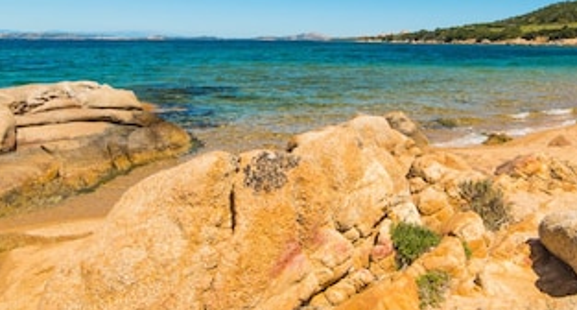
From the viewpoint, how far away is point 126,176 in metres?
16.7

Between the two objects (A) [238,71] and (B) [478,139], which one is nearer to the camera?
(B) [478,139]

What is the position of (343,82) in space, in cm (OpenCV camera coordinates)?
(565, -713, 4300)

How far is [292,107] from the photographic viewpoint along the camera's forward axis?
2863 centimetres

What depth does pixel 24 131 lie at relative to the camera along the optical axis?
18.3 m

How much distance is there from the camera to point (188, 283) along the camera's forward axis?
634 cm

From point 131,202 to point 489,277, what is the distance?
5.44m

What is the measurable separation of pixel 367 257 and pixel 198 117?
20.7 metres

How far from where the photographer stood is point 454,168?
12.0 metres

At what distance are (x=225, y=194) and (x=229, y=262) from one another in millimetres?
1005

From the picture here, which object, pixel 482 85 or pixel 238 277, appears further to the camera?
pixel 482 85

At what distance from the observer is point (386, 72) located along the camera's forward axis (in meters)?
52.8

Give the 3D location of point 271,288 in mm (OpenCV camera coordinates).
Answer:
(-171, 1876, 6554)

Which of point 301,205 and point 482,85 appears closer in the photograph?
point 301,205

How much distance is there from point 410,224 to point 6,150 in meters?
14.6

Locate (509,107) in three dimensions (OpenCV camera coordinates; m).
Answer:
(14.54, -3.07, 27.32)

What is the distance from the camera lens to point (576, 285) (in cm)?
630

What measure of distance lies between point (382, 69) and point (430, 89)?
22.0 meters

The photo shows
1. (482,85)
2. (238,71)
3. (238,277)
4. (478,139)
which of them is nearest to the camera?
(238,277)

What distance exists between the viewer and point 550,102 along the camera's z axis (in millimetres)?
29002

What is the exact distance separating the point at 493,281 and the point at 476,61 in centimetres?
7013

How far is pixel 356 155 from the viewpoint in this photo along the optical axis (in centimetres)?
770

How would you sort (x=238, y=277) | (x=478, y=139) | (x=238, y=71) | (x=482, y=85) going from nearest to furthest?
1. (x=238, y=277)
2. (x=478, y=139)
3. (x=482, y=85)
4. (x=238, y=71)
